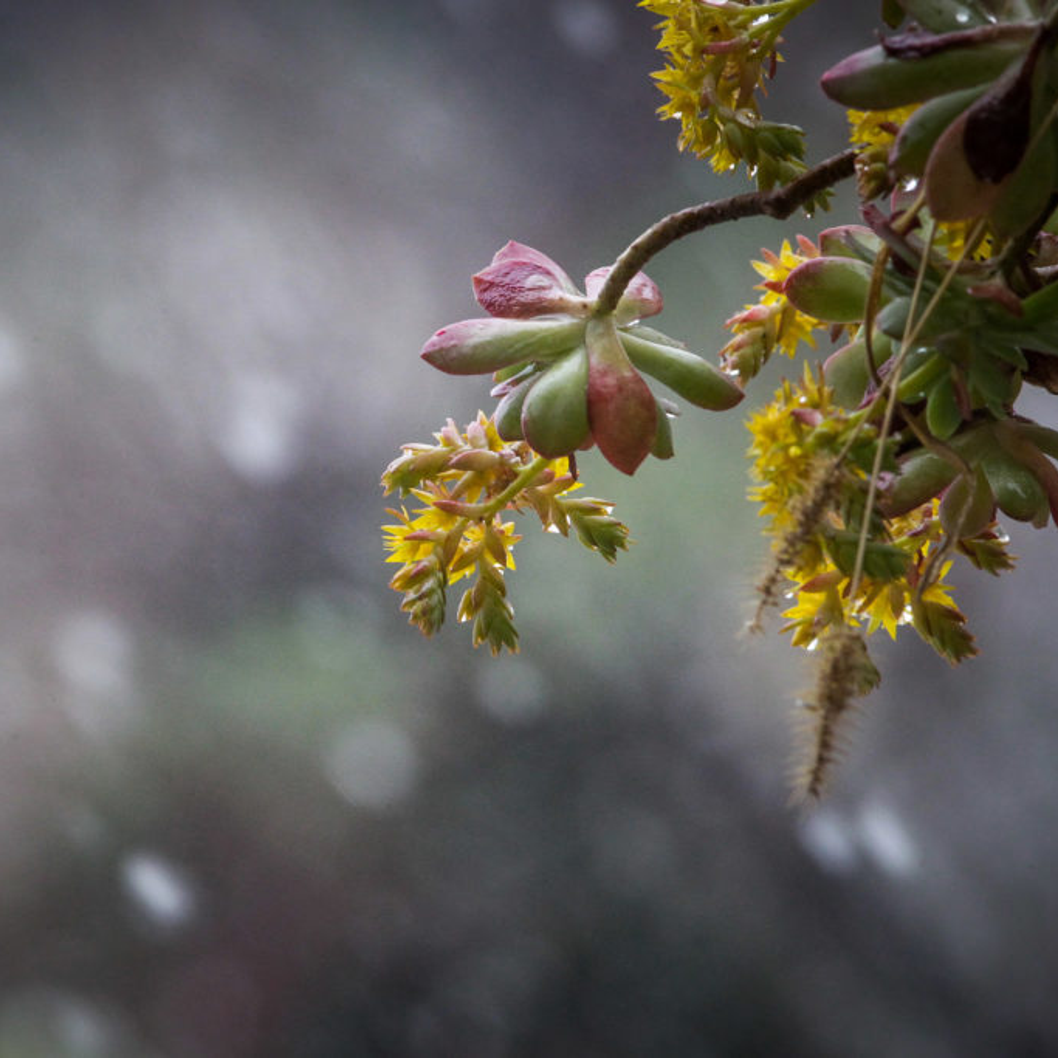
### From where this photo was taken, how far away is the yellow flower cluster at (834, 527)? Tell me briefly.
8.4 inches or so.

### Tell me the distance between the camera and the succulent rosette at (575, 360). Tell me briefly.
The depth is 9.6 inches.

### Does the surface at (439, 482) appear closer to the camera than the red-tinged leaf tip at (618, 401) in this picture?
no

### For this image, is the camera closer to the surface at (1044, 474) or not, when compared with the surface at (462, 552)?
yes

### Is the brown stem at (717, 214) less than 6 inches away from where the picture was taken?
no

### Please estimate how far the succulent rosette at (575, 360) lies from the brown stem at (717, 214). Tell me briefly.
roughly 1.3 inches

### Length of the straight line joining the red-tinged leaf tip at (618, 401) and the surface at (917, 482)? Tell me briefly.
It comes to 1.9 inches.

